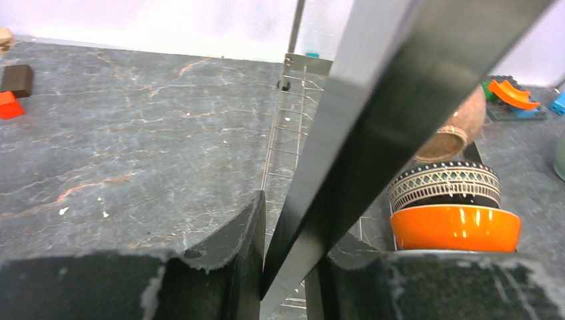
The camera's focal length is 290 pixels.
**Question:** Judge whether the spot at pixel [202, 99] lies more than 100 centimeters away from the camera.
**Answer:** no

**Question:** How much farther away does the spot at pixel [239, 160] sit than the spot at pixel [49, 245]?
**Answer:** 10.1 centimeters

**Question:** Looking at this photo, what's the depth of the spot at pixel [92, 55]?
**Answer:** 49.8 centimeters

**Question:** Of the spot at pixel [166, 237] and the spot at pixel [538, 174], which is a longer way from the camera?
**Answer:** the spot at pixel [538, 174]

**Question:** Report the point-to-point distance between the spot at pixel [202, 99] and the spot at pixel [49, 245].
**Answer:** 27.9 centimeters

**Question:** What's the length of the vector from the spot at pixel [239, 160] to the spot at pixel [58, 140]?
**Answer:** 24.7 centimeters

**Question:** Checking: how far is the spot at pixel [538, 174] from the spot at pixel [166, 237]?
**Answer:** 59.1 centimeters

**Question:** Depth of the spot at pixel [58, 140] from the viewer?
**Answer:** 39.0 centimeters

